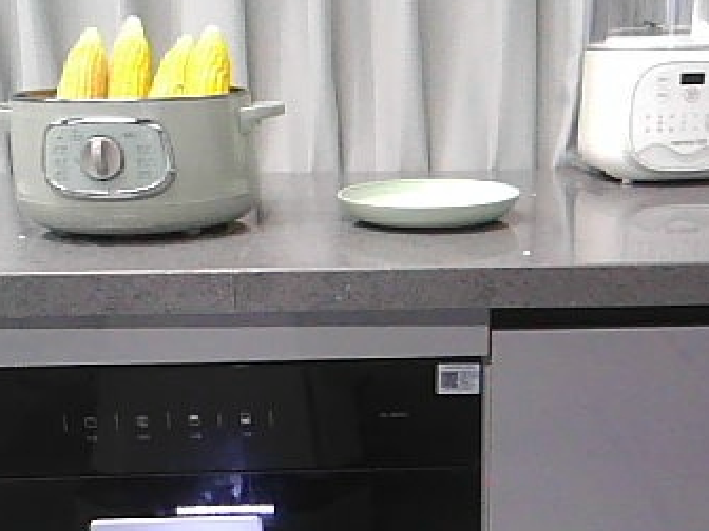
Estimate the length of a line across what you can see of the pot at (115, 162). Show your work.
True span: about 23.7 cm
Opposite edges: (12, 163), (256, 161)
Span in pixels = sqrt((256 - 12)^2 + (163 - 161)^2) = 244 px
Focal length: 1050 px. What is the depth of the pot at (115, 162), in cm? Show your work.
Distance from the camera = focal length * true span / span in pixels = 1050 * 23.7 / 244 = 102.0 cm
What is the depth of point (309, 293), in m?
0.928
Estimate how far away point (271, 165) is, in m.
1.535
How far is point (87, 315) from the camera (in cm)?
93.0
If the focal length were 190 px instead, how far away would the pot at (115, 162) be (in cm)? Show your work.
Distance from the camera = focal length * true span / span in pixels = 190 * 23.7 / 244 = 18.5 cm
